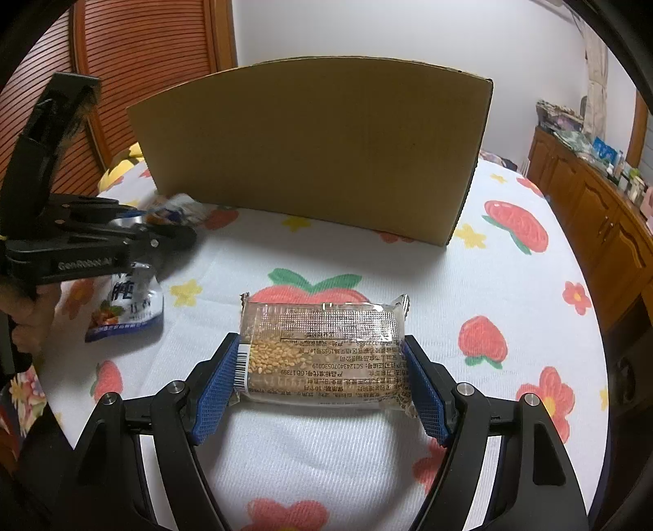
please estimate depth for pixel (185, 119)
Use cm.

around 15.2 cm

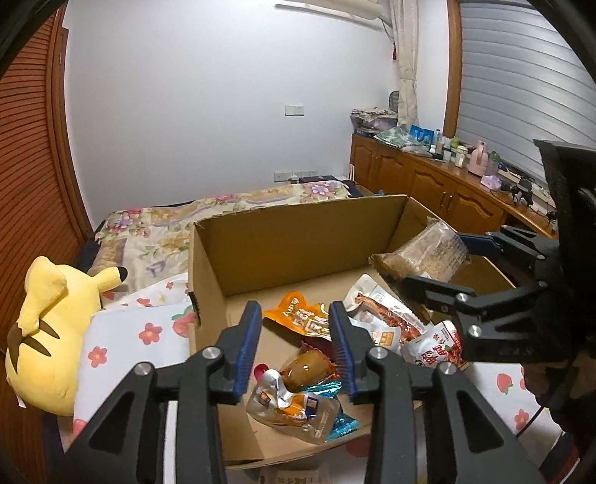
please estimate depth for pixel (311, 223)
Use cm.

around 29.7 cm

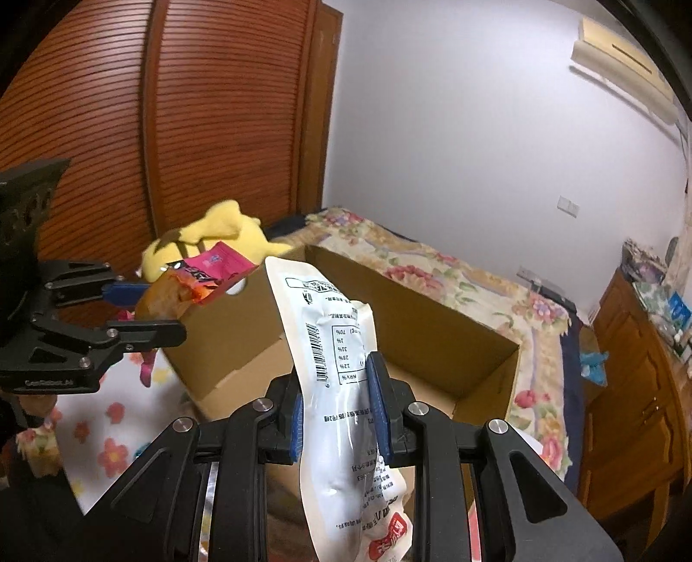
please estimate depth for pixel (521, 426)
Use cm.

around 51.6 cm

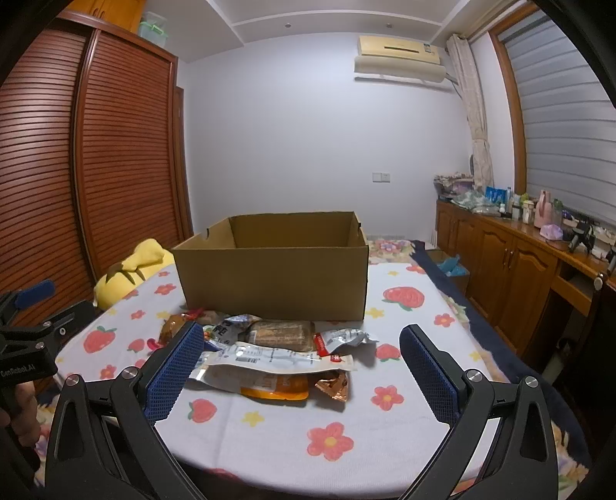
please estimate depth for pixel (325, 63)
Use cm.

around 168.8 cm

